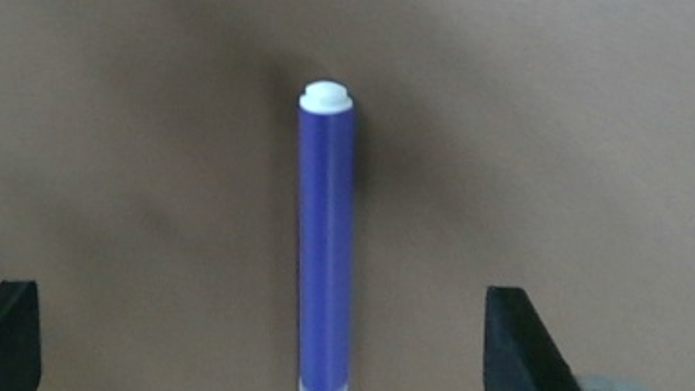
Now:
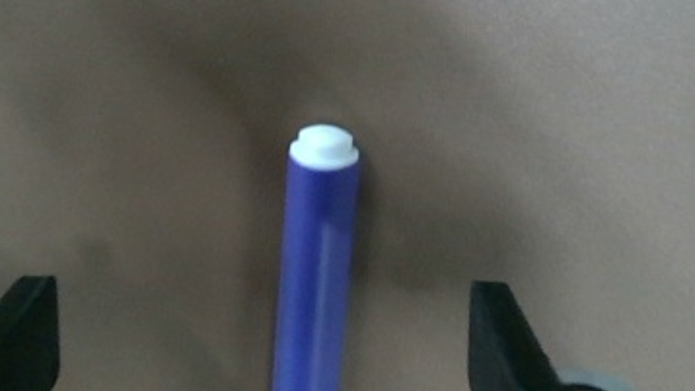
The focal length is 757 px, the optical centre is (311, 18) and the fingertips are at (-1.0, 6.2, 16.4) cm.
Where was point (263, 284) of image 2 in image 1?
[287, 210]
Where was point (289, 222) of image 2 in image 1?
[302, 167]
